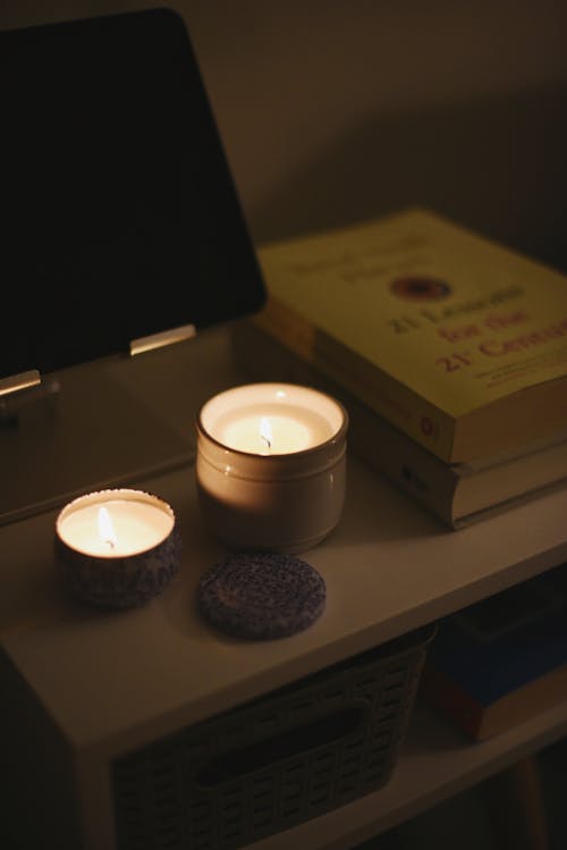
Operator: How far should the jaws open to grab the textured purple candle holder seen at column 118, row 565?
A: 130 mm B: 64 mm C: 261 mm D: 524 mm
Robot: B: 64 mm
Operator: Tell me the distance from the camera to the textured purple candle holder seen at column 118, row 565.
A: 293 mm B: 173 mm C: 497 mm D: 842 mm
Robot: D: 842 mm
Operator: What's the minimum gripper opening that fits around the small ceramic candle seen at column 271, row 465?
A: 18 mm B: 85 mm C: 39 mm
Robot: B: 85 mm
